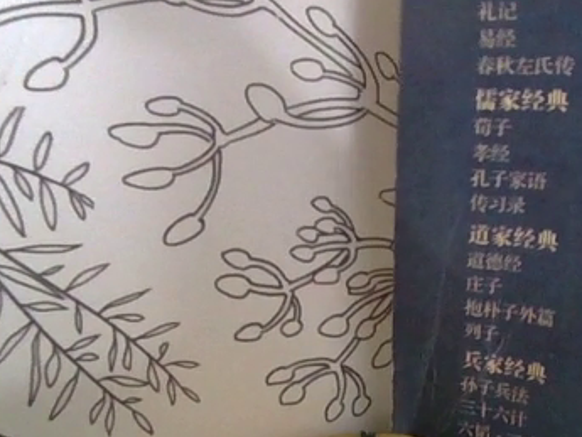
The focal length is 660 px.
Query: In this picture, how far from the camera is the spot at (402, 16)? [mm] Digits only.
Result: 89
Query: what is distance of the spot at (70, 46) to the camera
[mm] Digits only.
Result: 78
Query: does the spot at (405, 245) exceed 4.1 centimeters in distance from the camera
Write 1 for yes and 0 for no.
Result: 1
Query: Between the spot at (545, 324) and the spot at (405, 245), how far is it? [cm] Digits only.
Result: 2.2
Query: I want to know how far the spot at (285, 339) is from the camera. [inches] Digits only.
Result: 3.5
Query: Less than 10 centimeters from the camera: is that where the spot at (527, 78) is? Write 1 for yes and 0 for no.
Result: 1
